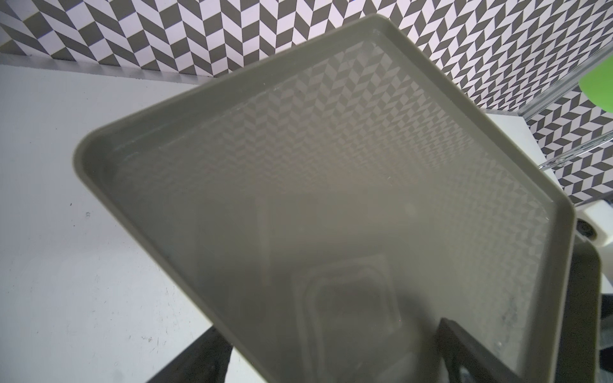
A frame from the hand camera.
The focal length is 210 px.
What's the depth of the drawer box at x=331, y=199 in this frame?
The drawer box at x=331, y=199 sits about 105 millimeters away.
Am I right that the spot at x=214, y=303 is closer to the camera than the spot at x=545, y=281, or not? (yes/no)
Yes.
What's the depth to the spot at x=173, y=236?
Somewhere near 79 millimeters.
Depth-wise, which is further back, the spot at x=352, y=326 or the spot at x=92, y=331?
The spot at x=92, y=331 lies farther out.
How far apart, point to point, are the spot at x=214, y=303 and the drawer box at x=331, y=199?
About 63 millimeters.
How far off is the spot at x=313, y=193 from whoever took this picture?
Its depth is about 103 millimeters.
How far away from the viewer does the spot at x=416, y=306 sit?
Its depth is about 99 millimeters.
Quick check: how far is the spot at x=313, y=193 from the spot at x=173, y=236?
Looks like 59 millimeters.
